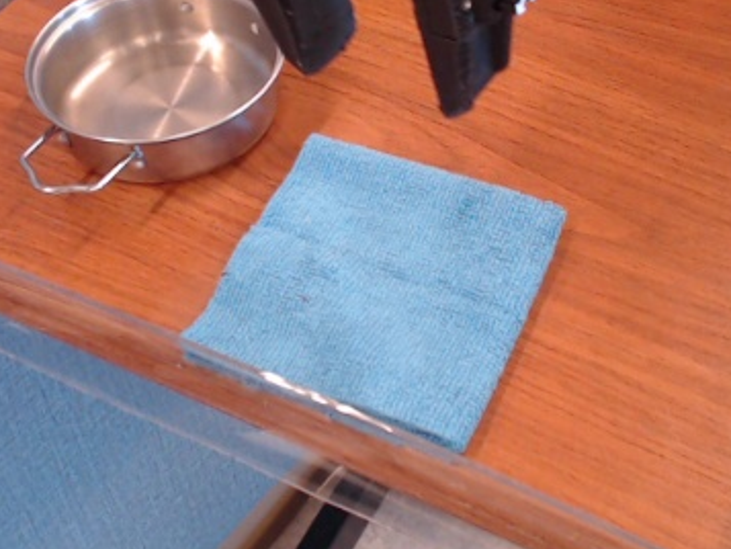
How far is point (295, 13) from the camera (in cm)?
36.3
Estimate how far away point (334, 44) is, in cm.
38.2
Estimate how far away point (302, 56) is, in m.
0.37
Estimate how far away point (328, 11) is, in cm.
37.5
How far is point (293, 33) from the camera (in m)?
0.36
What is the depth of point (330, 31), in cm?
37.9
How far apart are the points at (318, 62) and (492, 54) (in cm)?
5.9
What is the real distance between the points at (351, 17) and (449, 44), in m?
0.07
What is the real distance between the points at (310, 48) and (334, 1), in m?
0.02
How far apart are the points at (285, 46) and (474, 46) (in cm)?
7.3
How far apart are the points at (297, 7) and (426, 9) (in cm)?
5.9
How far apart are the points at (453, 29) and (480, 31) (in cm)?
0.8
